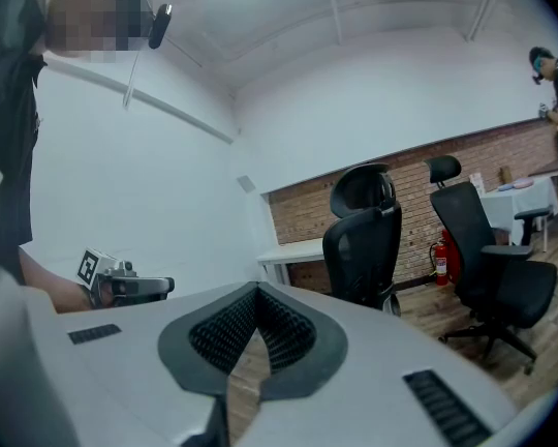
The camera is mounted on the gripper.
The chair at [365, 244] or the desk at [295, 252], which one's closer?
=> The chair is closer.
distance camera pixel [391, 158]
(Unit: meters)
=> It's about 1.43 meters away.
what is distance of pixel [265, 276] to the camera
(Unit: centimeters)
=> 148 centimeters, roughly.
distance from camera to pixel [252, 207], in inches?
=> Somewhere near 73 inches.
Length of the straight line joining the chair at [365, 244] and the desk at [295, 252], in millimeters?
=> It comes to 860 millimeters.
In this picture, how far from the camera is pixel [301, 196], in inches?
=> Roughly 72 inches from the viewpoint.
